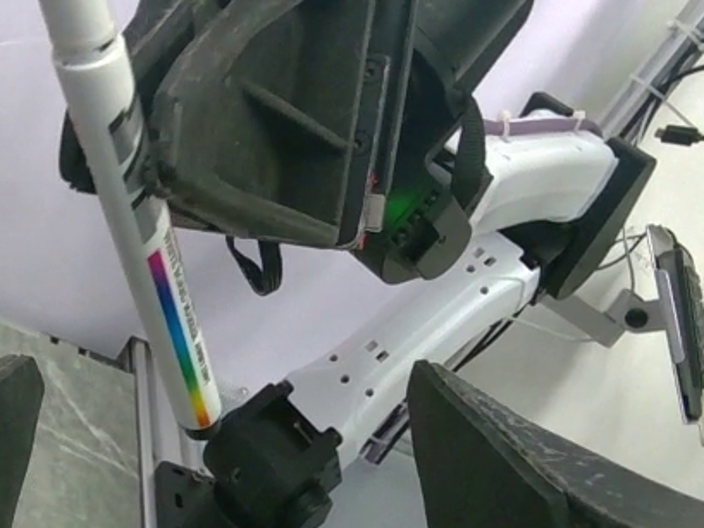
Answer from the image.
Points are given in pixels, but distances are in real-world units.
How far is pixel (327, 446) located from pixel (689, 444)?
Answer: The distance is about 1172mm.
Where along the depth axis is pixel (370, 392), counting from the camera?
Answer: I'd say 489mm.
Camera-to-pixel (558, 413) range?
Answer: Depth: 1265mm.
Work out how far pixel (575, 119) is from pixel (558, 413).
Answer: Around 870mm.
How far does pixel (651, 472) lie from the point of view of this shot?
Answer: Estimated at 1435mm.
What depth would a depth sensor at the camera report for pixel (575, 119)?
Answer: It's roughly 487mm from the lens.
